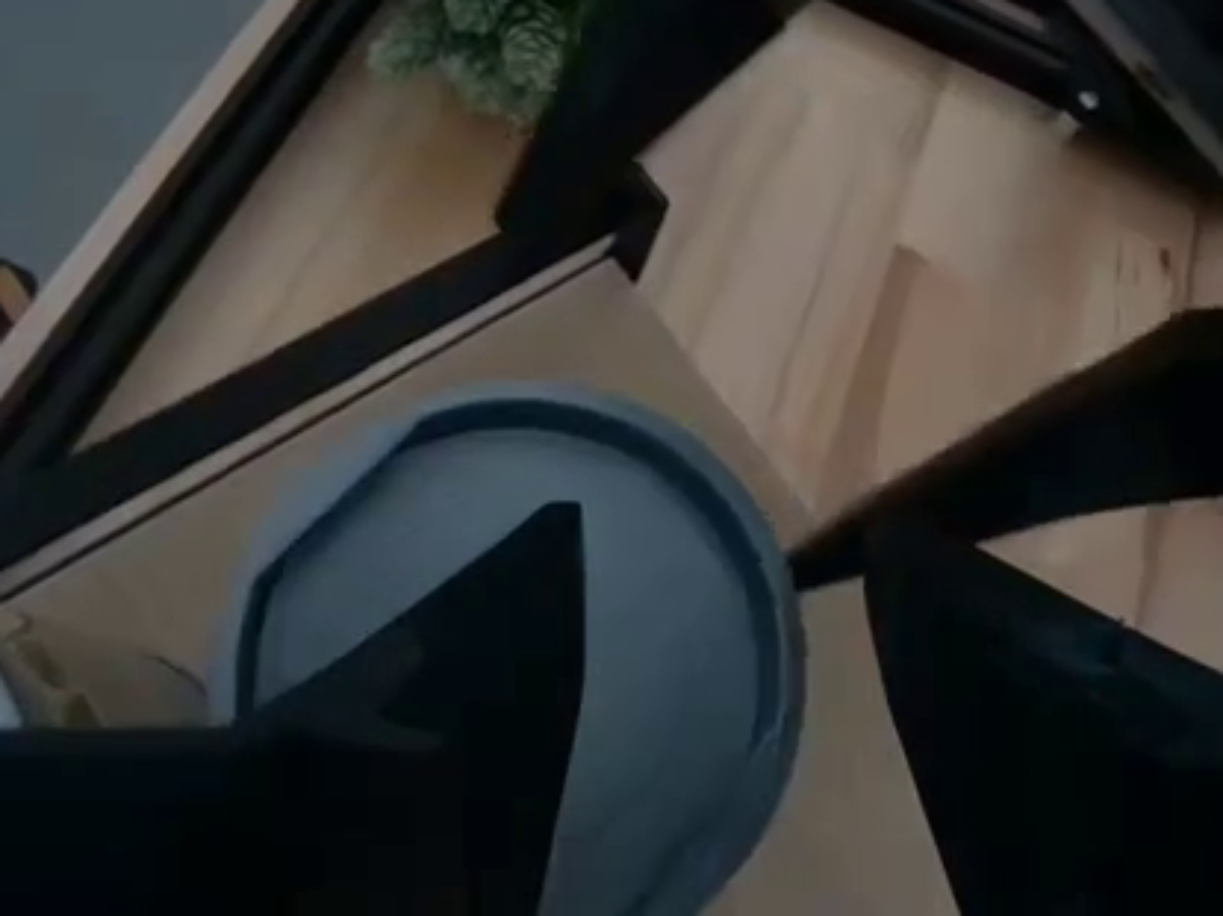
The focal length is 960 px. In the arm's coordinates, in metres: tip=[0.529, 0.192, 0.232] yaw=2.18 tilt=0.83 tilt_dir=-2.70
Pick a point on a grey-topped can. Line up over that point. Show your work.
Grey-topped can: at (676, 628)
Going straight down, the gripper lands at: (729, 579)
Error right in the picture ≈ -0.007 m
Error up in the picture ≈ -0.006 m
Picture right, in the arm's axes = (cos(yaw), sin(yaw)) = (cos(2.18), sin(2.18)) = (-0.572, 0.820)
Picture up, in the arm's axes = (-sin(yaw), cos(yaw)) = (-0.820, -0.572)
Move = error right * picture right + error up * picture up = -0.007 * (-0.572, 0.820) + (-0.006) * (-0.820, -0.572) = (0.009, -0.002) m
Goal = tip + move = (0.529, 0.192) + (0.009, -0.002) = (0.538, 0.190) m
Length of the move = sqrt(0.009^2 + (-0.002)^2) = 0.009 m
Lined up before the move (within 0.02 m)? 0.009 < 0.02, so yes
